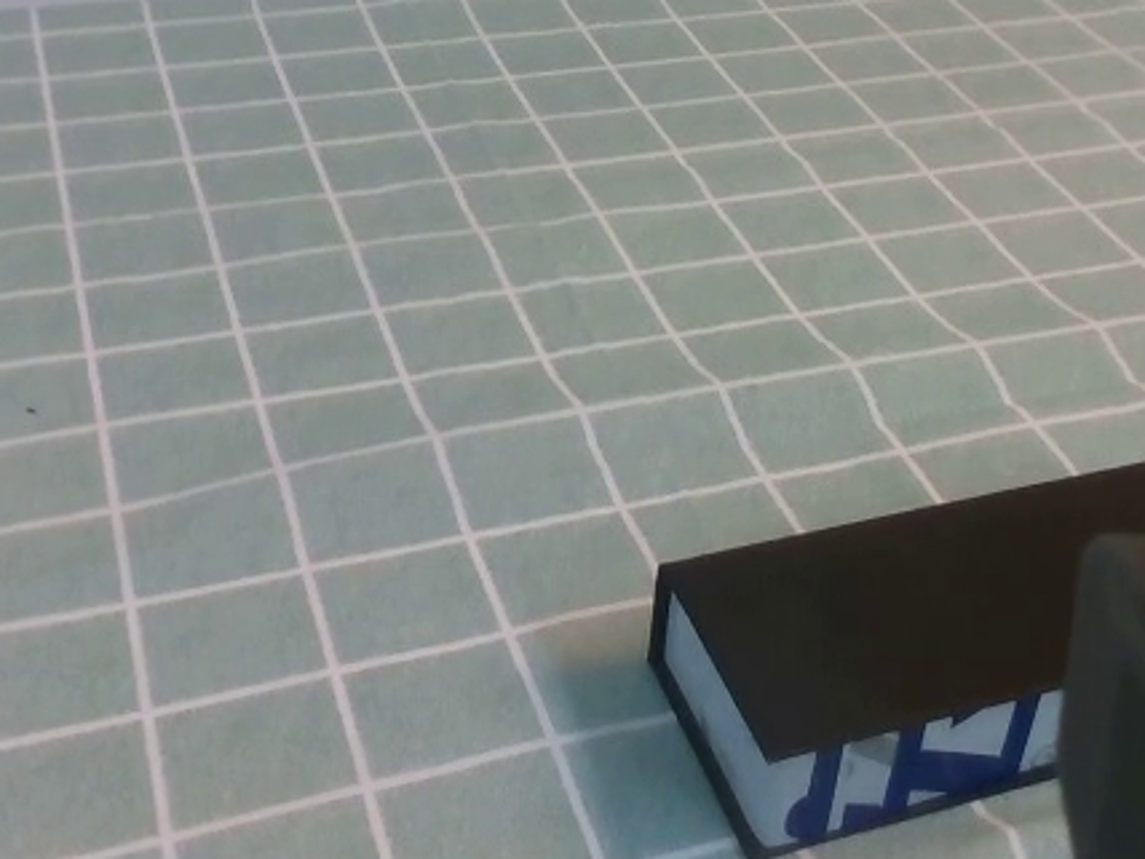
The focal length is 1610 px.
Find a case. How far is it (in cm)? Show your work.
Location: (921, 627)
Edges: (945, 504), (1009, 788)
Span in the image = sqrt((1009 - 945)**2 + (788 - 504)**2) = 291 px
Actual span ~ 7.4 cm
Depth = focal length * actual span / span in the image = 1610 * 7.4 / 291 = 40.9 cm
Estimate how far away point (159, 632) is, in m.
0.440
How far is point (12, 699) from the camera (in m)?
0.420
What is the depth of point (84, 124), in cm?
66.1
